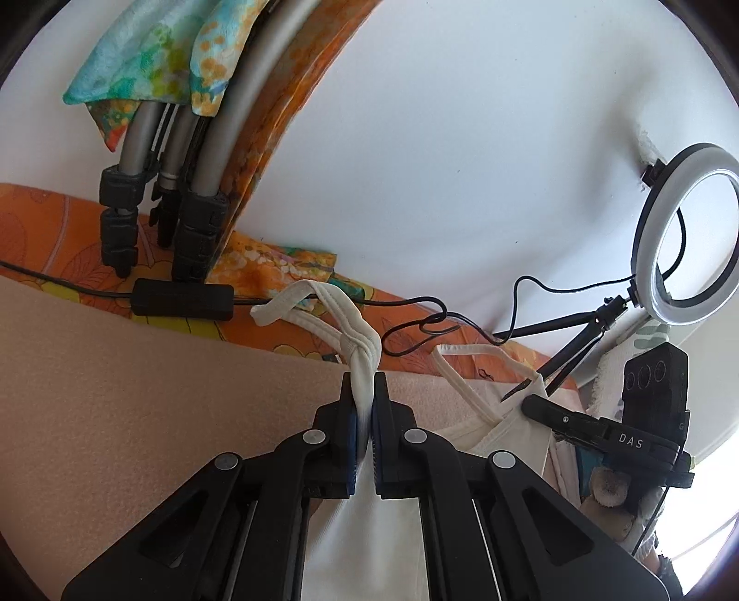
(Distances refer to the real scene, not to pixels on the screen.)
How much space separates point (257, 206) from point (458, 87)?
16.5 centimetres

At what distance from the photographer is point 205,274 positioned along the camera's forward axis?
0.16m

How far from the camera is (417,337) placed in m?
0.27

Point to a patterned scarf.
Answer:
[153, 51]

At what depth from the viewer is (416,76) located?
12.9 centimetres

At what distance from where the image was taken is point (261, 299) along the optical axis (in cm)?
18.2

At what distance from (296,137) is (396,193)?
8.6 cm

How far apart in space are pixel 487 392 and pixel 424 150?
0.25 m

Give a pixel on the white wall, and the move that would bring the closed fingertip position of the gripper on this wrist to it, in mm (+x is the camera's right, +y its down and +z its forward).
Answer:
(462, 139), offset (70, -153, 37)

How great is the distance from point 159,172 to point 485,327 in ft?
1.34

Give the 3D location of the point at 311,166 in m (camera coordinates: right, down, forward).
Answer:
(-0.036, -0.095, 0.174)

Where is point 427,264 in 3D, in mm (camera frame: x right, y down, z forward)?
(61, -41, 268)

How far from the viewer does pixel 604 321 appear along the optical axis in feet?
0.83

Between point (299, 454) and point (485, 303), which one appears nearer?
point (299, 454)

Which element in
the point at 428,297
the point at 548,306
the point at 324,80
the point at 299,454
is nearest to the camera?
the point at 299,454

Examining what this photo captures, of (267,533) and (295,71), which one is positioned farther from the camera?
(295,71)

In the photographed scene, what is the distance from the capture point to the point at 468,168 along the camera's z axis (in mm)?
187

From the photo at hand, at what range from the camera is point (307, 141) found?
6.24 inches

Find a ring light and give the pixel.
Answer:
(684,241)

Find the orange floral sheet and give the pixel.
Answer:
(46, 222)

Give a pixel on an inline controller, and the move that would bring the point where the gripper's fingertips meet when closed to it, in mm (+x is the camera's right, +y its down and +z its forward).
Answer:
(183, 301), offset (-108, -38, 14)

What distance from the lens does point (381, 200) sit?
0.673 ft
